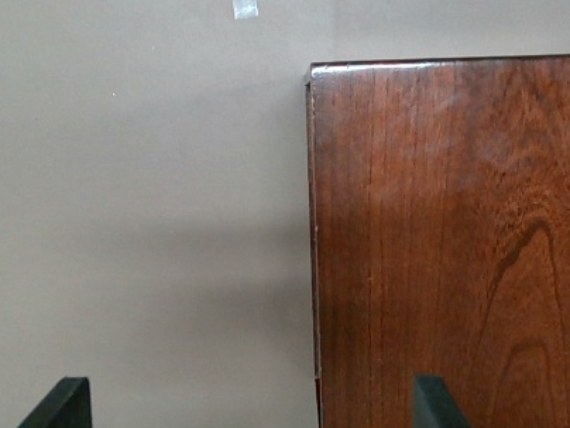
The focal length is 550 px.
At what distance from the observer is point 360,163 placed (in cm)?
37.1

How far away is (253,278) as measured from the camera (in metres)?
0.608

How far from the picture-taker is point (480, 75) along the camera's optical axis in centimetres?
36.0

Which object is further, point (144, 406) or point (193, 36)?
point (144, 406)

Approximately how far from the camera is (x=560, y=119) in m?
0.366

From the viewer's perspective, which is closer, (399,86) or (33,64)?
(399,86)

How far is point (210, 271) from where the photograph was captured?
0.606m

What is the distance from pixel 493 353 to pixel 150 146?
1.259ft

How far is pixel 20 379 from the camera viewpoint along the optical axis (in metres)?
0.634

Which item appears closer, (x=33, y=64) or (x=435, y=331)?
(x=435, y=331)

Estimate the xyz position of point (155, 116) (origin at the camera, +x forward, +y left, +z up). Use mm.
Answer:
(571, 136, 103)

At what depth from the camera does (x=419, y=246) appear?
0.384 meters

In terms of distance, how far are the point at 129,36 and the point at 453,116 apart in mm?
353

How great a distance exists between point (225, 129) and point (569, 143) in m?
0.331

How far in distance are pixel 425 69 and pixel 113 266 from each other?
0.405 metres

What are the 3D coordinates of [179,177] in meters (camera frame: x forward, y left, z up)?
(0.584, 0.112, 0.040)

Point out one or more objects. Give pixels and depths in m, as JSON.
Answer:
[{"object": "tape", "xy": [243, 3], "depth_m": 0.546}]

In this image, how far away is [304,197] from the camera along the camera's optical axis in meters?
0.589
